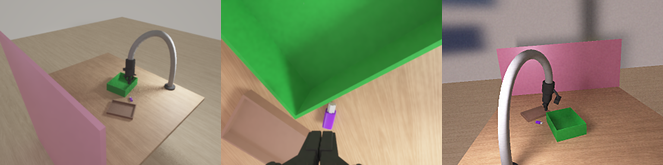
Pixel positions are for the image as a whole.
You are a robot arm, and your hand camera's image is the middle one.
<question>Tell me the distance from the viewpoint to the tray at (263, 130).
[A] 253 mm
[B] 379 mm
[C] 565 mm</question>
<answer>A</answer>
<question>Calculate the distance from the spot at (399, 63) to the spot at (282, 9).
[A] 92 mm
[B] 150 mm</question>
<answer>B</answer>
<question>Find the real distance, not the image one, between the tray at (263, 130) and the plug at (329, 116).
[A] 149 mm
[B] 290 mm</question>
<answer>A</answer>
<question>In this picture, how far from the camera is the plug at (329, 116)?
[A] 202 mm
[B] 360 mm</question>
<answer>A</answer>
